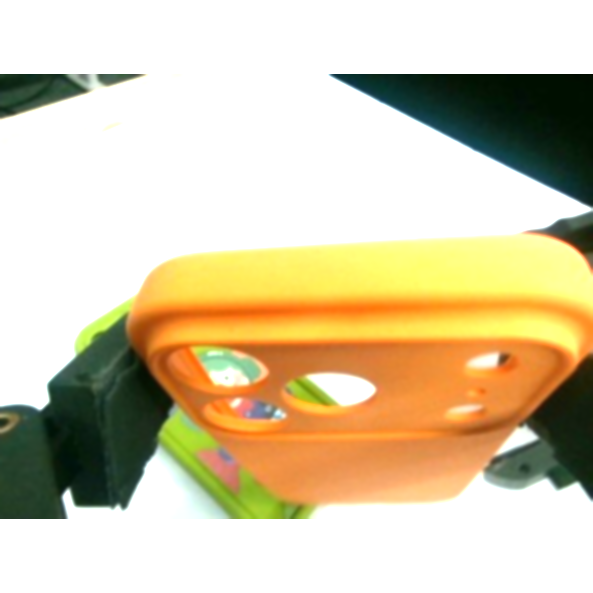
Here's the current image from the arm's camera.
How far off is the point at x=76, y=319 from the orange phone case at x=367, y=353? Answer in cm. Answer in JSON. {"value_cm": 22.2}
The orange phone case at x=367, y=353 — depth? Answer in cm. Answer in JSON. {"value_cm": 6.2}
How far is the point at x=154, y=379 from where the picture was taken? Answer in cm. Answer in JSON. {"value_cm": 8.4}
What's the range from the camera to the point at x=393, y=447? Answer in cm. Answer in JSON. {"value_cm": 9.5}
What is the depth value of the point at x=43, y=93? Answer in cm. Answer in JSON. {"value_cm": 155.5}
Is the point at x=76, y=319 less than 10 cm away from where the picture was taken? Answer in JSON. {"value": false}
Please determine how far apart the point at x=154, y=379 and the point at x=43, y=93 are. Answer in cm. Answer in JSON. {"value_cm": 191.9}
